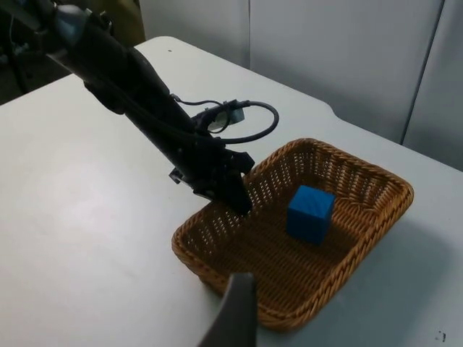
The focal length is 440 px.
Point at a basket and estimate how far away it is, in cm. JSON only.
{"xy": [299, 275], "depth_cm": 56.6}
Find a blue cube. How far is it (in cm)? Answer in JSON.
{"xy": [311, 206], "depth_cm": 57.8}
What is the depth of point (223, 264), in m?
0.580
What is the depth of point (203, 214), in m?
0.568
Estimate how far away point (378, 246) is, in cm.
60.8
